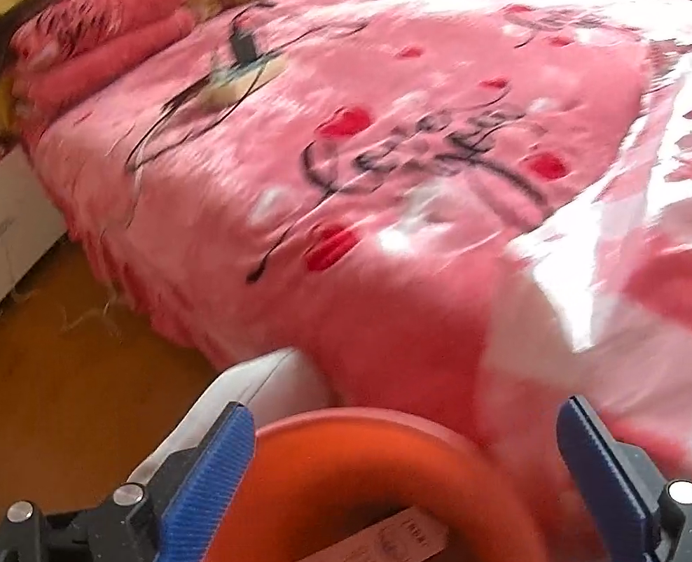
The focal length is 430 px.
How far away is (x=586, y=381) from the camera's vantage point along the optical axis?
0.151m

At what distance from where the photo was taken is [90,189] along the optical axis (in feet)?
2.357

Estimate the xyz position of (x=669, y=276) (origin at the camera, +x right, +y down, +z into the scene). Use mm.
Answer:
(158, -3, 168)

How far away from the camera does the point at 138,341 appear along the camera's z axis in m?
0.977

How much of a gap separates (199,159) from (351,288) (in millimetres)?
346

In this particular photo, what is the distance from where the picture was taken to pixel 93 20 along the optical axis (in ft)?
3.187

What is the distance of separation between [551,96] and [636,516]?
556 millimetres

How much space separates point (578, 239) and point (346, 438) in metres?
0.181

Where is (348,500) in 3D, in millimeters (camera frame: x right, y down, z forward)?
(-3, 186, 331)

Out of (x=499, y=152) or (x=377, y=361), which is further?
(x=499, y=152)

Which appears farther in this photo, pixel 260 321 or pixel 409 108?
pixel 409 108

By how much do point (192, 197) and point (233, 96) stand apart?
0.937 ft

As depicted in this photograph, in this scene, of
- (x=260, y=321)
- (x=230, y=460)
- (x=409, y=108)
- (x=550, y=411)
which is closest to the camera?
(x=230, y=460)

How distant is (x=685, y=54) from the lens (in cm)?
35.8

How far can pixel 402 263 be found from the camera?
0.327 metres

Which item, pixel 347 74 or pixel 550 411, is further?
pixel 347 74

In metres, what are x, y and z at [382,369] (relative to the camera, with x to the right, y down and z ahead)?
(0.027, 0.067, 0.320)

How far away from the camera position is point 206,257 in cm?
45.7

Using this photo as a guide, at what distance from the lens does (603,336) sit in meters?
0.159

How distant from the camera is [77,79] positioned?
1.046 m

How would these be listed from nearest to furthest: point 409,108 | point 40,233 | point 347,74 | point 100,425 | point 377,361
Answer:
point 377,361
point 409,108
point 347,74
point 100,425
point 40,233

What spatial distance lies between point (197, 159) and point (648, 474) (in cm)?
59.4

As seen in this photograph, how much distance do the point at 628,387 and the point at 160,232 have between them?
543 millimetres
